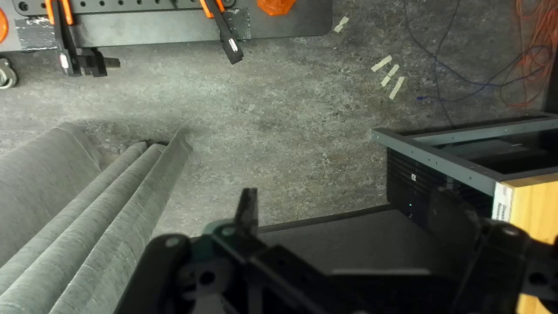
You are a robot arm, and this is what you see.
Input: which is nearer, the spot at x=17, y=44 or the spot at x=532, y=57
Output: the spot at x=17, y=44
Input: What's the depth to the spot at x=118, y=22 in cm? A rough figure will do. Don't use digits.
Output: fifty-two centimetres
Input: How far is the spot at x=124, y=57 from me, looking through this camera in cm? A rough figure will do. Don't use digits.
Output: one hundred thirty-two centimetres
